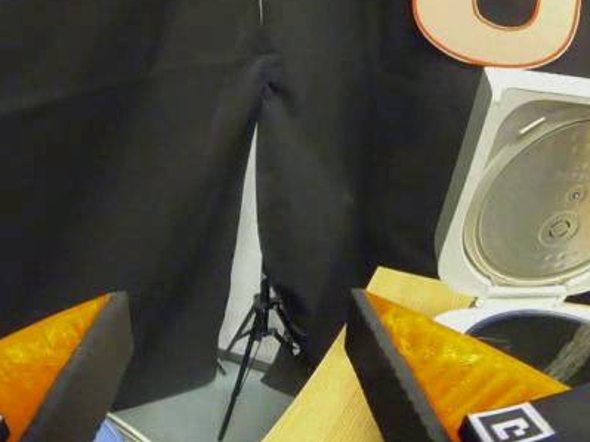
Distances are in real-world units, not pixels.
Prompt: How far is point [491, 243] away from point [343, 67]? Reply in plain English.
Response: Taking depth into account, point [491, 243] and point [343, 67] are 0.571 m apart.

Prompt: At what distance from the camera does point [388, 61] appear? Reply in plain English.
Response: The distance from the camera to point [388, 61] is 0.830 m.

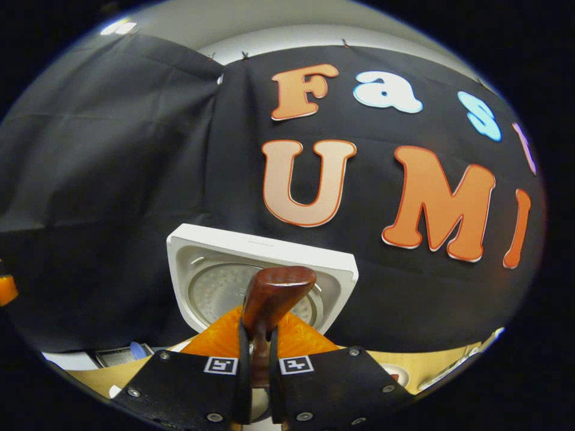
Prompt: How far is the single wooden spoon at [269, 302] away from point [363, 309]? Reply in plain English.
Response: Taking depth into account, the single wooden spoon at [269, 302] and point [363, 309] are 0.583 m apart.

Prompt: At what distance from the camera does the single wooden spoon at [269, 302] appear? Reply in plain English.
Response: The distance from the camera to the single wooden spoon at [269, 302] is 0.075 m.

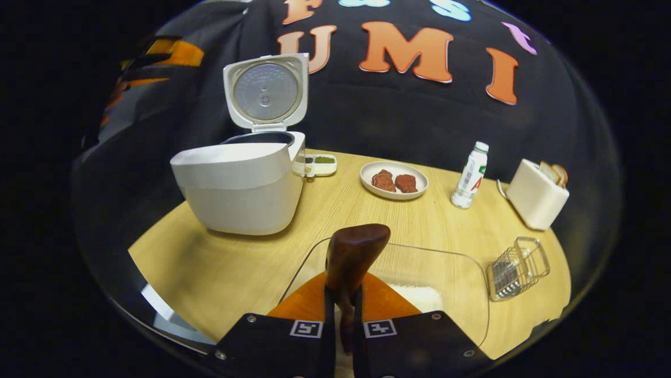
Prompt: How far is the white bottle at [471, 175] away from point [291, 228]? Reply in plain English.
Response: Taking depth into account, the white bottle at [471, 175] and point [291, 228] are 0.454 m apart.

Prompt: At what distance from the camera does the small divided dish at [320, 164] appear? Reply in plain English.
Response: The distance from the camera to the small divided dish at [320, 164] is 0.637 m.

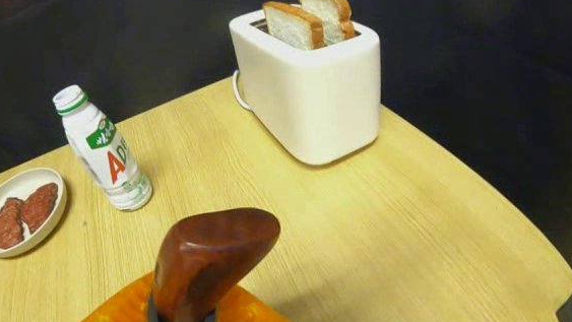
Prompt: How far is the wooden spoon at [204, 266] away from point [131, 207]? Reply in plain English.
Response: Taking depth into account, the wooden spoon at [204, 266] and point [131, 207] are 0.363 m apart.

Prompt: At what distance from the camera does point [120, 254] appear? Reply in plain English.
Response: The distance from the camera to point [120, 254] is 0.346 m.

